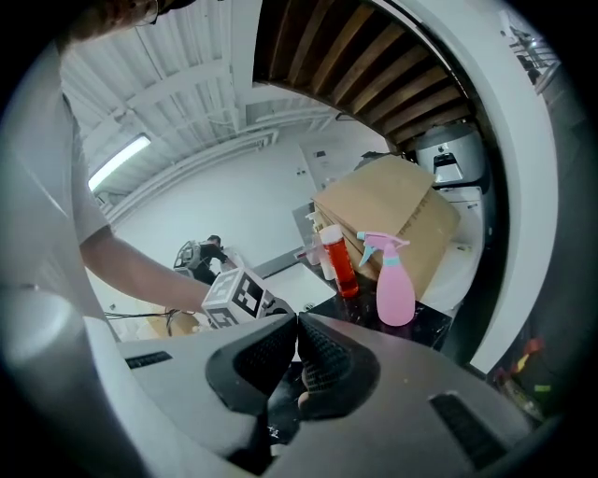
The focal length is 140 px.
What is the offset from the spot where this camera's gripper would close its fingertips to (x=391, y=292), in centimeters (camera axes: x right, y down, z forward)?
(18.4, 4.9, 13.4)

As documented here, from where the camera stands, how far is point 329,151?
8.975 ft

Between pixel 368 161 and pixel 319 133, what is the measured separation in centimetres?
211.0

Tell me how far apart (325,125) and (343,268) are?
10.496 feet

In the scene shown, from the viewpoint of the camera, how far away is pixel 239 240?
2.391 meters

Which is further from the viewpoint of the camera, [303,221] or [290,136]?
[290,136]

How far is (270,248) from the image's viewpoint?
255.8cm

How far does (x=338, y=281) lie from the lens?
391 mm

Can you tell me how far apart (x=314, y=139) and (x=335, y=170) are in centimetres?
81.1

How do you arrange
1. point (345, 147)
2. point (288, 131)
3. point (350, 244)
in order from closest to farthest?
1. point (350, 244)
2. point (288, 131)
3. point (345, 147)

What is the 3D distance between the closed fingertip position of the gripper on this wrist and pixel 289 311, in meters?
0.201

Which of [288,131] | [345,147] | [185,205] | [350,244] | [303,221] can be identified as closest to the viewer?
[350,244]

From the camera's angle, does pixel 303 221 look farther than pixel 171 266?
No

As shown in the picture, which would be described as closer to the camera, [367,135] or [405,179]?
[405,179]

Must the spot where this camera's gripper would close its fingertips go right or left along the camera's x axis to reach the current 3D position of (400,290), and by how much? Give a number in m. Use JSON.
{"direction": "right", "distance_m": 0.196}

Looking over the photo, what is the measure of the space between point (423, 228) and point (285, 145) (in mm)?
2880

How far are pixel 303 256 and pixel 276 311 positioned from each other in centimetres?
39.5

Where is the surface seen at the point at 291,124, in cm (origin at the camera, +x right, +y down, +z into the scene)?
(-16.4, -214.6, 216.3)

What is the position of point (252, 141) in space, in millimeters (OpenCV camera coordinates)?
(-802, -1661, 1998)

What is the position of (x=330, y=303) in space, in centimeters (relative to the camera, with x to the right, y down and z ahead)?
(8.8, 19.0, 39.8)

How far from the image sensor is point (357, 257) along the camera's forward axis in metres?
0.419

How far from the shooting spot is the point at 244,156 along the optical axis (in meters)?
2.273

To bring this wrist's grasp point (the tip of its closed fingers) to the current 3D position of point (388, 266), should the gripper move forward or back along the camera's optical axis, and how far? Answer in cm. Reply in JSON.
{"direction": "forward", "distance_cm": 13.3}

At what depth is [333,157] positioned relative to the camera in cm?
277.2

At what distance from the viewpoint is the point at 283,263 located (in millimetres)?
920

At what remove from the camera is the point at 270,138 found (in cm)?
221.1

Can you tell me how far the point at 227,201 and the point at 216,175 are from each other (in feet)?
1.761
